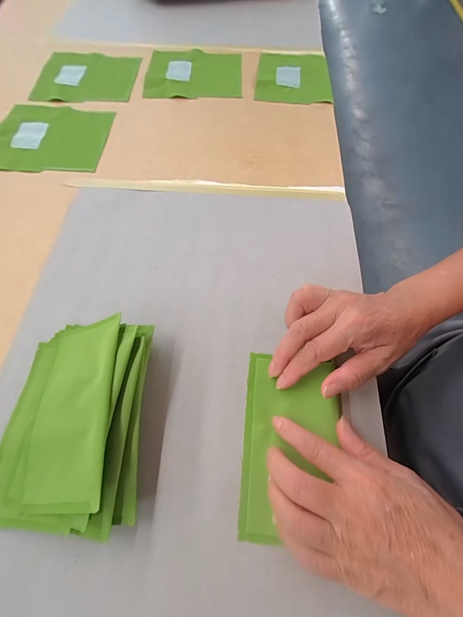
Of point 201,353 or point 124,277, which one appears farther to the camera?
point 124,277

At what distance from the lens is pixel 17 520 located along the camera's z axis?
0.225 metres

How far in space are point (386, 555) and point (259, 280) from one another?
25.1cm

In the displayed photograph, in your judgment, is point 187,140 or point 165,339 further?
point 187,140

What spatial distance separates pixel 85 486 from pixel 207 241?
270 millimetres

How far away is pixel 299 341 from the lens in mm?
261

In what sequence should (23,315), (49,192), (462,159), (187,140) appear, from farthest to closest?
(462,159), (187,140), (49,192), (23,315)

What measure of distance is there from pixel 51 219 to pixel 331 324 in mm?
357

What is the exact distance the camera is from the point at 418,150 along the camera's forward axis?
155.2 centimetres

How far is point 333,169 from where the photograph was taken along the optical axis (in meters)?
0.414

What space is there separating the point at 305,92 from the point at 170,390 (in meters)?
0.522

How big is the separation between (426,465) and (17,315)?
17.51 inches

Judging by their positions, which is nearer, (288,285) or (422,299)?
(422,299)

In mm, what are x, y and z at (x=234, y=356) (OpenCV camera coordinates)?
(3, 48, 296)

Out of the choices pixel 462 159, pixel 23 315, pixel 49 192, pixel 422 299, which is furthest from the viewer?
pixel 462 159

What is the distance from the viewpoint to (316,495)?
0.650 ft

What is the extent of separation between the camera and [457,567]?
0.569 ft

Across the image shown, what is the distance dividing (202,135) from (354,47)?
2255mm

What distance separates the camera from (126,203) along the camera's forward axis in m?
0.390

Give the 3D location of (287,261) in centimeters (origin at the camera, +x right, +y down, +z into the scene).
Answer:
(6.6, -5.5, 34.4)

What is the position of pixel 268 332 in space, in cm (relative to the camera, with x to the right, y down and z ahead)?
(3.9, 2.5, 30.7)

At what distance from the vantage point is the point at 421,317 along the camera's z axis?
0.865ft

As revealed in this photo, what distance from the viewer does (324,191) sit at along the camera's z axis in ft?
1.294
